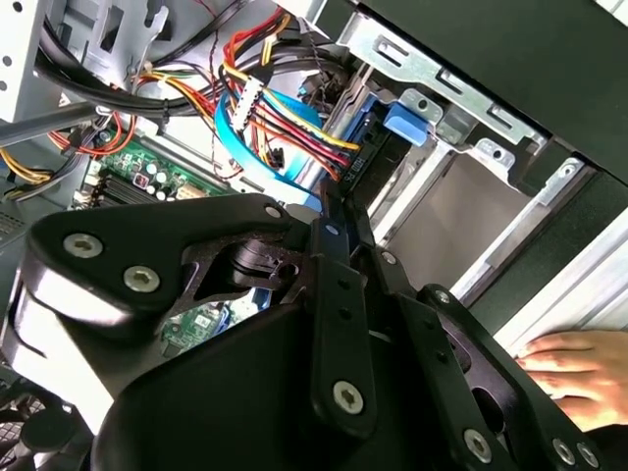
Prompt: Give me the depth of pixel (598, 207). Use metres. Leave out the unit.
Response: 0.143

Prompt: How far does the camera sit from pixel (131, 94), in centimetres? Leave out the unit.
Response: 24.2

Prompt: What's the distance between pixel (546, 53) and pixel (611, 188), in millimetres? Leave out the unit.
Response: 56

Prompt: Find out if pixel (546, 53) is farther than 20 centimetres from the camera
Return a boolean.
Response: false

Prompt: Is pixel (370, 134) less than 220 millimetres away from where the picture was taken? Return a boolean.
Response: true

